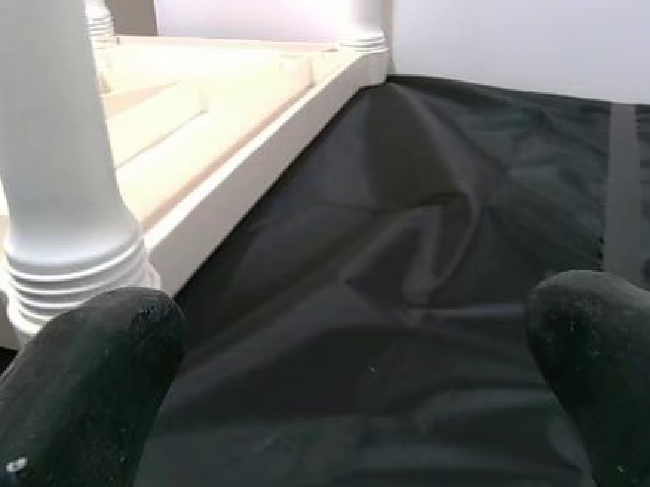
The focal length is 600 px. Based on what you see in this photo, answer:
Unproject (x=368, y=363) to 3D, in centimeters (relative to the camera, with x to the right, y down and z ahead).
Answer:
(1.6, 4.5, 22.8)

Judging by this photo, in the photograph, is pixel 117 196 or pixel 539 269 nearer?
pixel 117 196

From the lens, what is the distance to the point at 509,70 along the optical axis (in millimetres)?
526

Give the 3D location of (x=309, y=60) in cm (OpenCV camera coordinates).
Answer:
(-1.4, -16.6, 54.4)

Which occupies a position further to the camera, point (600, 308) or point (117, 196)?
point (117, 196)

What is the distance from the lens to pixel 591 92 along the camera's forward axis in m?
0.504

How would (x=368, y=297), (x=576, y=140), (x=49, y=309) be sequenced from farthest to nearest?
(x=576, y=140) > (x=368, y=297) > (x=49, y=309)

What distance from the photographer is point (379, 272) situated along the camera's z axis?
29.0cm

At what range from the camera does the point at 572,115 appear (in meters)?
0.476

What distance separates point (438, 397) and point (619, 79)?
389mm

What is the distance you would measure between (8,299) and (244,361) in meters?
0.085

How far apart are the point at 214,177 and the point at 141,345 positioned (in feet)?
0.752

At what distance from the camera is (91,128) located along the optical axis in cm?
18.1

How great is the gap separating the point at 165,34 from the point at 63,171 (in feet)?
1.796

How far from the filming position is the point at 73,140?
0.581 feet

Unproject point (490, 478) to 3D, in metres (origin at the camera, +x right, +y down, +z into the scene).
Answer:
(0.049, 0.070, 0.180)

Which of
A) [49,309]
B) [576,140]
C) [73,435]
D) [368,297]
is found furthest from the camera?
[576,140]

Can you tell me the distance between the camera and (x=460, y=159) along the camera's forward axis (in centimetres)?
41.1

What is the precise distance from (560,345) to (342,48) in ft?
1.693

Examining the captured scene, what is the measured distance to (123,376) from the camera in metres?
0.075

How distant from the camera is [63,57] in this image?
16.8cm

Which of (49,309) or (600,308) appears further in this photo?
(49,309)

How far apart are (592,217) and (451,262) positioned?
0.320 feet
